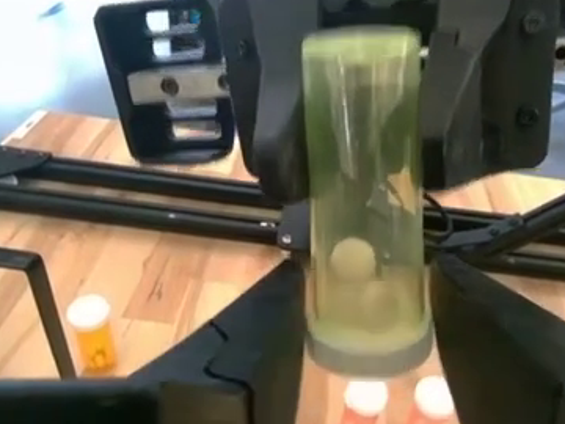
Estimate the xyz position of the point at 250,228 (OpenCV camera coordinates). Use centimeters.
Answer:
(-3.1, 1.6, 50.8)

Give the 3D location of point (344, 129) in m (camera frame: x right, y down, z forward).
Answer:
(0.012, -0.015, 0.093)

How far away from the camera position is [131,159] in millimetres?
602

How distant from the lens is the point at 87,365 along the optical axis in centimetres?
39.3

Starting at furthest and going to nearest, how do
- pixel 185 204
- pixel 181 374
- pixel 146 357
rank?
pixel 185 204, pixel 146 357, pixel 181 374

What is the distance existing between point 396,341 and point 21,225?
0.50m

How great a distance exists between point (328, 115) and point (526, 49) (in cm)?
6.2

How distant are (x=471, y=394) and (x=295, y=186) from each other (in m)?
0.05

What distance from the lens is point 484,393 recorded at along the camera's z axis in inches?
3.05

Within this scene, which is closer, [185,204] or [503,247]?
[503,247]

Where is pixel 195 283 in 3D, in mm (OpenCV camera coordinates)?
(-77, 64, 467)

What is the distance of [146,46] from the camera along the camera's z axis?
0.17m

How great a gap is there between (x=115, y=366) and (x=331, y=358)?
338mm

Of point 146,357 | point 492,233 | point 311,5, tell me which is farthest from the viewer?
point 492,233

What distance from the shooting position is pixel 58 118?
2.165ft

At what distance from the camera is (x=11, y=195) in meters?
0.52

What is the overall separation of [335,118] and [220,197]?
454mm

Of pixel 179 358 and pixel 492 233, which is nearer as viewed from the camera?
pixel 179 358

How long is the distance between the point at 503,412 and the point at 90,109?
2461mm

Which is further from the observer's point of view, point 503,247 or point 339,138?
point 503,247

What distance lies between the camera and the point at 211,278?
1.552 feet

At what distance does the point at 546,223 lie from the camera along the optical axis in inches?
18.00

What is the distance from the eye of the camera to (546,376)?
5.9cm
